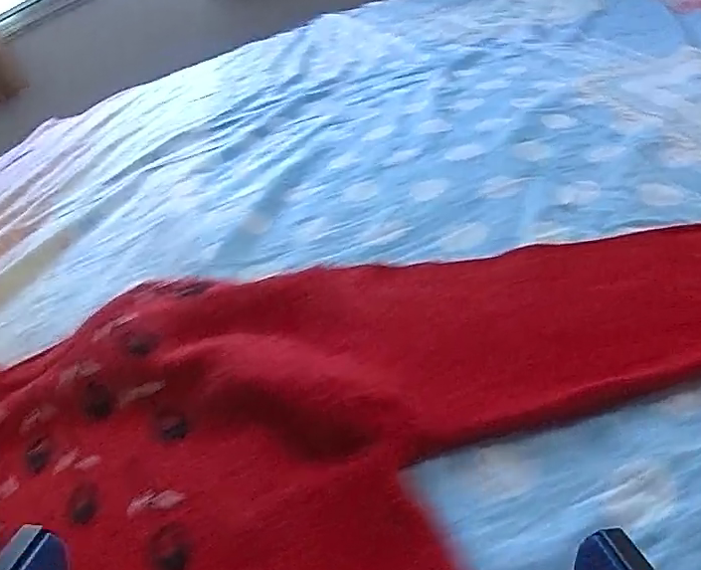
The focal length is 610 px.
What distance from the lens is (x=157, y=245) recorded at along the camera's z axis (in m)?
0.457

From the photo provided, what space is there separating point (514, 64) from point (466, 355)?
48.0 cm

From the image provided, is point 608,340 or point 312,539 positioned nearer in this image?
point 312,539

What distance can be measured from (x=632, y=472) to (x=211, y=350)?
0.555 ft

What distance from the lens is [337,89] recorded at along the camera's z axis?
0.691 meters

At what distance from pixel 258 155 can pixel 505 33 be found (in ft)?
1.284

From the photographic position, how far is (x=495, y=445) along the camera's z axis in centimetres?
19.4

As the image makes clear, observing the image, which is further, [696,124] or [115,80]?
[115,80]

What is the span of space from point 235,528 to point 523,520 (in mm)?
92

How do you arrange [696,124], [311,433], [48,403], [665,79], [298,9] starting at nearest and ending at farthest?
[311,433], [48,403], [696,124], [665,79], [298,9]

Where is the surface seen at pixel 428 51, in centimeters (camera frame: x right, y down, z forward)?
(10.1, -30.3, 74.7)

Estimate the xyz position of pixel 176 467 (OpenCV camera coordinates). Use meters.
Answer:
(-0.065, 0.067, 0.214)

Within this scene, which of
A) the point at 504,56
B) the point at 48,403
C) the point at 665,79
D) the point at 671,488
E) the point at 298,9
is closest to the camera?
the point at 671,488

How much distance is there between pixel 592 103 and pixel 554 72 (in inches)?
4.28

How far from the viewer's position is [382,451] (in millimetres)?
195

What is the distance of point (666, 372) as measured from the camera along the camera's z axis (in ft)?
0.627

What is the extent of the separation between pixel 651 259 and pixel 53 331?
37.2cm

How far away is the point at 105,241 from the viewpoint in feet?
1.630

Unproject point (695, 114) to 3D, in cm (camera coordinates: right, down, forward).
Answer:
(26.7, -13.8, 40.9)

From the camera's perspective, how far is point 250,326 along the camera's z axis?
0.271m

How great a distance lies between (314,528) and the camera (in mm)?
176

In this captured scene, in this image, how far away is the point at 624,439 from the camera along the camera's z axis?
18.5 cm

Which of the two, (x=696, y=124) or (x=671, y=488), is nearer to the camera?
(x=671, y=488)
